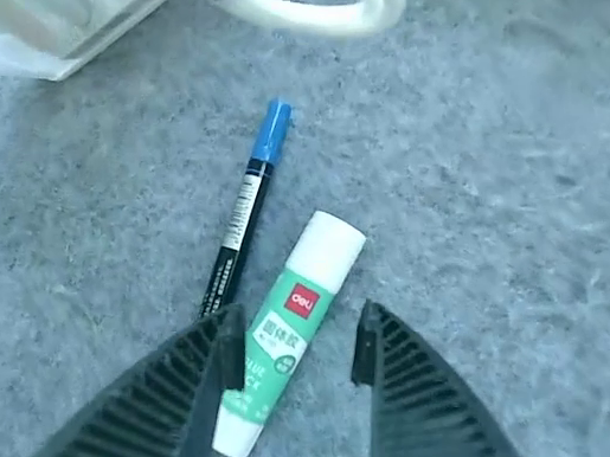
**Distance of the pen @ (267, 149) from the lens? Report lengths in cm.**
Somewhere near 20.5 cm.

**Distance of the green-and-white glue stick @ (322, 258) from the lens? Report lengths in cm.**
Somewhere near 17.6 cm.

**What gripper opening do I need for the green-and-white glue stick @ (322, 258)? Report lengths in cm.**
About 1.9 cm, judging by the image.

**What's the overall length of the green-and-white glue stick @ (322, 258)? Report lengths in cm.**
8.4 cm end to end.

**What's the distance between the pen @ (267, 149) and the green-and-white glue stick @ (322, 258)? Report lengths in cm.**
The distance is about 5.3 cm.

